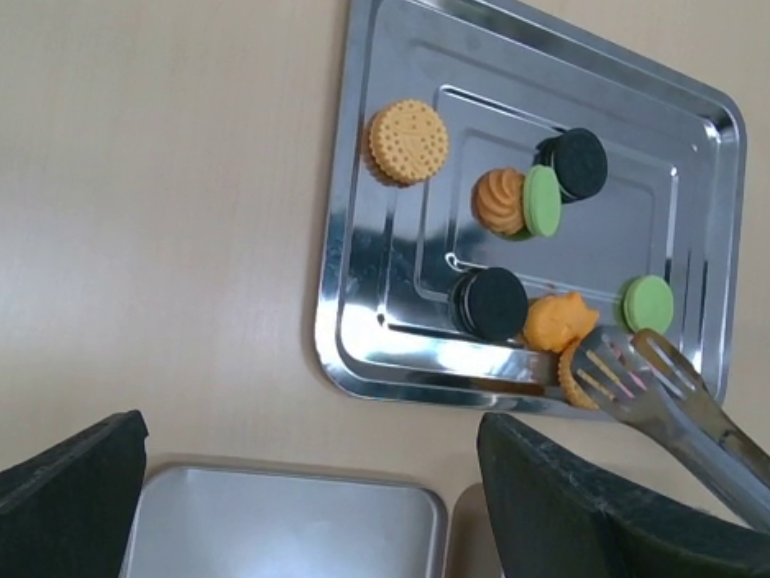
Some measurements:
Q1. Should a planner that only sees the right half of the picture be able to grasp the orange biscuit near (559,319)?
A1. yes

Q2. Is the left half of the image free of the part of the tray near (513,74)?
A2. yes

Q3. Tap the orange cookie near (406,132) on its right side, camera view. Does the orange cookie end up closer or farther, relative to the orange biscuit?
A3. farther

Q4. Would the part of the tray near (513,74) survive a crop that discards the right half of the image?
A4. no

